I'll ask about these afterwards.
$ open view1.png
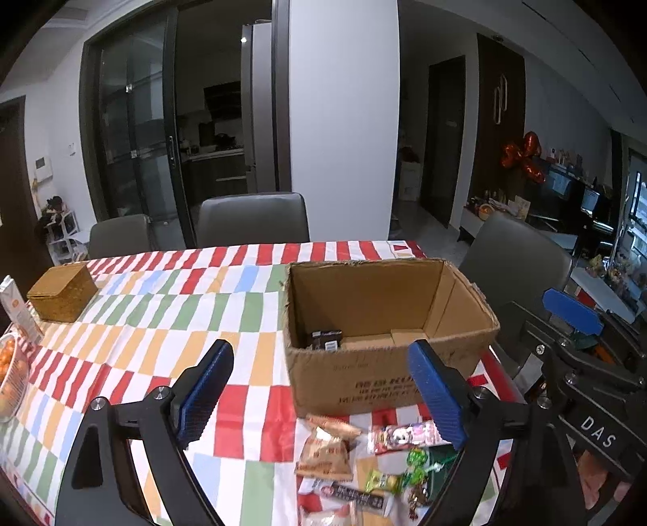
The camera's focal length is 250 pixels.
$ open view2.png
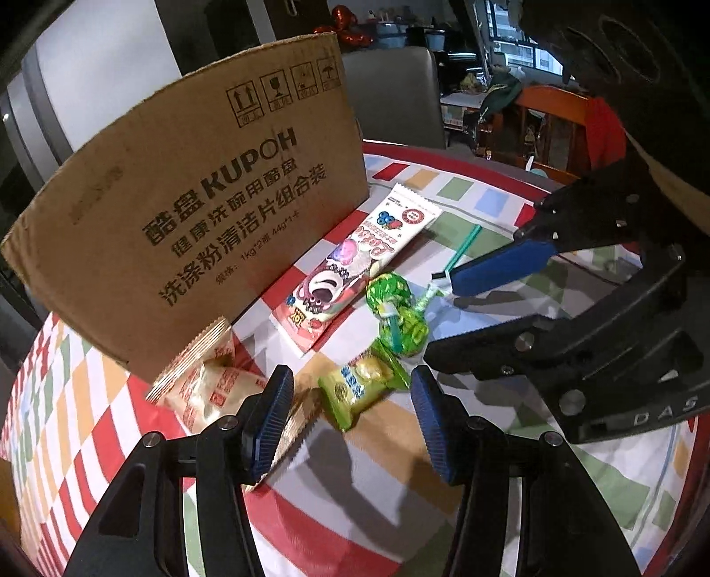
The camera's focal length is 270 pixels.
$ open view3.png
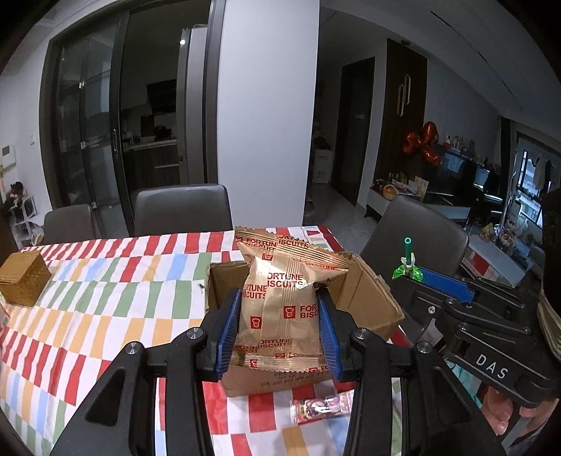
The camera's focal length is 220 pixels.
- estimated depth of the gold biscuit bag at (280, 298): 0.098 m
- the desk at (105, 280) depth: 0.421 m
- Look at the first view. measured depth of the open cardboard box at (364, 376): 0.228 m
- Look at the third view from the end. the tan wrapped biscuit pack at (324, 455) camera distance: 0.220 m
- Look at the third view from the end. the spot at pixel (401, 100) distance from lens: 3.096 m
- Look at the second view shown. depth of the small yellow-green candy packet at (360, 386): 0.123 m
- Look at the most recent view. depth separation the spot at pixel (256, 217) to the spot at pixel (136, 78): 0.608 m
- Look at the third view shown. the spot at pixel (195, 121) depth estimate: 1.193 m
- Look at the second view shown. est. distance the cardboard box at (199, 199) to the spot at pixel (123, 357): 0.100 m
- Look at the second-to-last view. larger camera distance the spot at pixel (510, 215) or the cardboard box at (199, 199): the spot at pixel (510, 215)
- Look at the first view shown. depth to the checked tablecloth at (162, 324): 0.420 m
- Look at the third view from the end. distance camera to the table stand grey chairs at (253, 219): 0.764 m
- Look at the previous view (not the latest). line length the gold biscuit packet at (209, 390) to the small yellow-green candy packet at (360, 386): 0.072 m
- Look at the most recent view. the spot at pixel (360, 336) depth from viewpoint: 0.075 m
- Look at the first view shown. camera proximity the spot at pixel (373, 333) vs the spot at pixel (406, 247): the spot at pixel (373, 333)
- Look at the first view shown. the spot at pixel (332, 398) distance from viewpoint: 0.251 m
